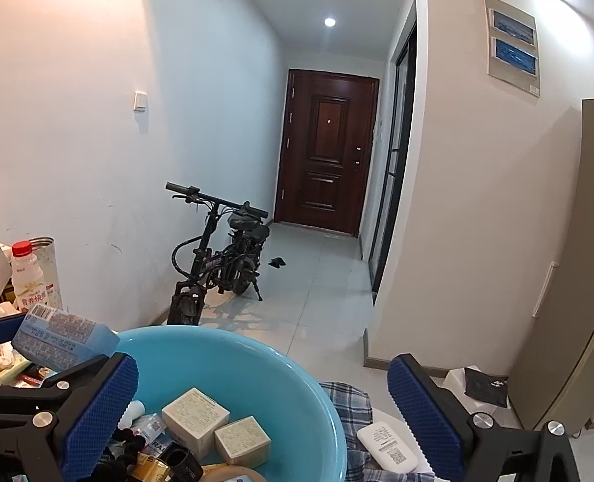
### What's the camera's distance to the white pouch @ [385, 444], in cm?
32.7 centimetres

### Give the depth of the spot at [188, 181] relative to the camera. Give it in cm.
177.7 centimetres

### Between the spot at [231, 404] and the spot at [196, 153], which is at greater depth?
the spot at [196, 153]

